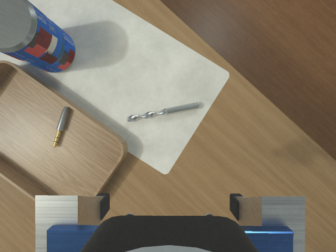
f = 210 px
i need the depth for the plug seen at 61,124 Answer: 35.6 centimetres.
Tell me the distance from the camera to the point at 110,144. Answer: 36.4 centimetres.
Who's closer to the camera, the tray seen at 37,135 or the point at 5,42? Answer: The point at 5,42.
What's the range from the camera to the point at 7,93? Answer: 37.0 centimetres.
